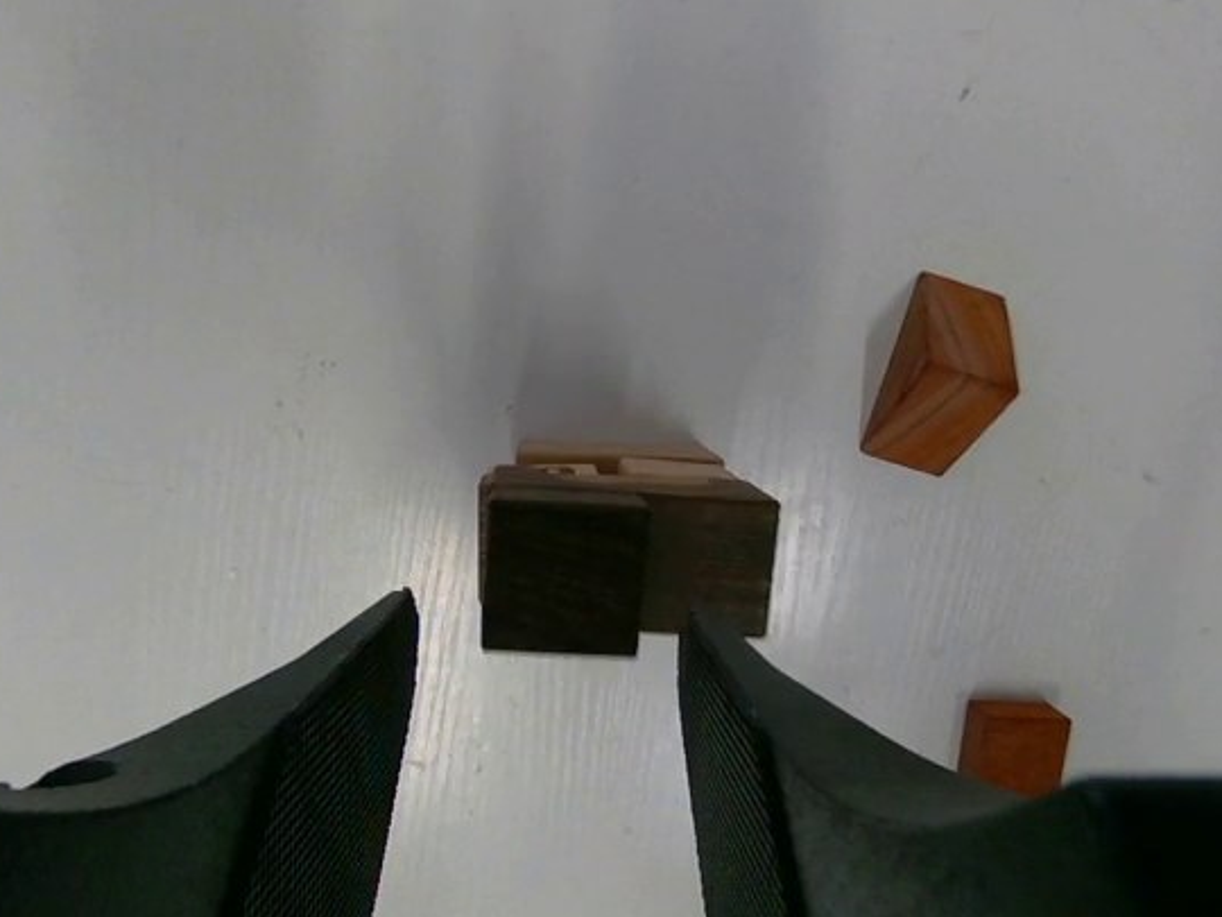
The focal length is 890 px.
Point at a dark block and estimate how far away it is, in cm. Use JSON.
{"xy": [564, 555], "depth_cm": 16.5}
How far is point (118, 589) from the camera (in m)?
0.284
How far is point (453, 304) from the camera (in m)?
0.271
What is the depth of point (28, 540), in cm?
28.0
